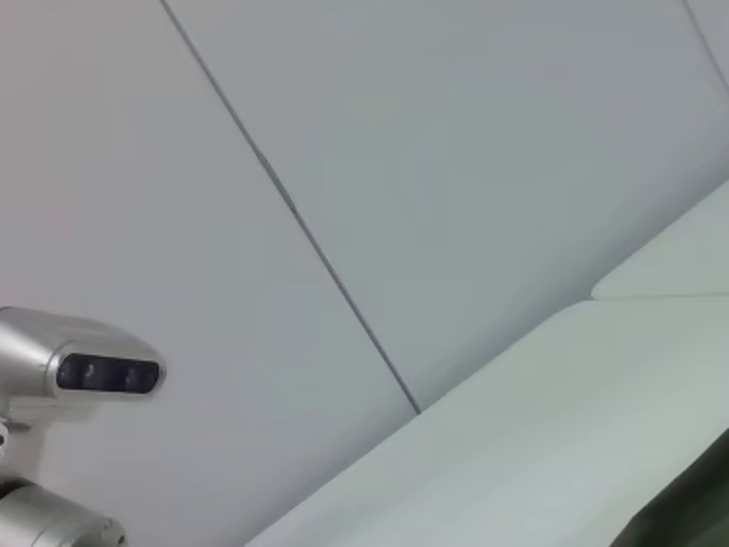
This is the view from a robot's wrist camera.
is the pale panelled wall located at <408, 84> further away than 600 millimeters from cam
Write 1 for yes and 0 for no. 1
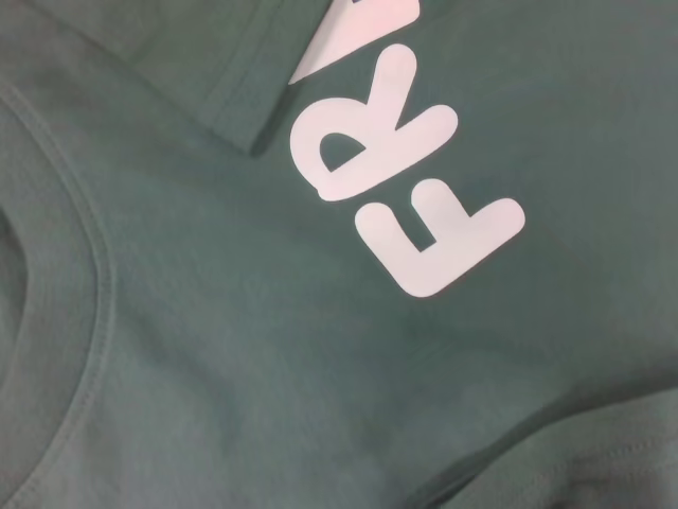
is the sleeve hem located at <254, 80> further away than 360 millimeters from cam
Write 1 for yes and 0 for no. 0
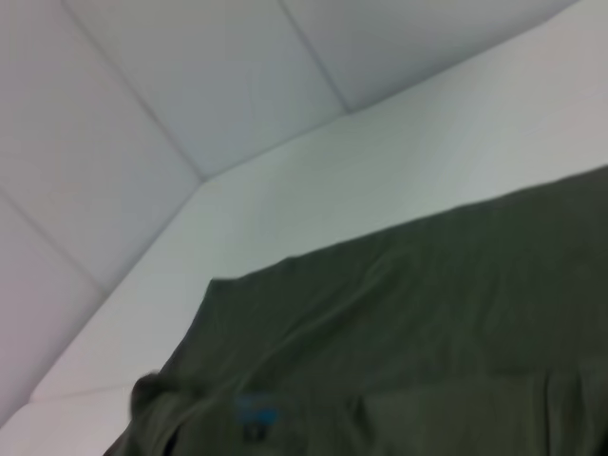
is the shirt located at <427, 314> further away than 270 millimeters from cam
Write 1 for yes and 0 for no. 1
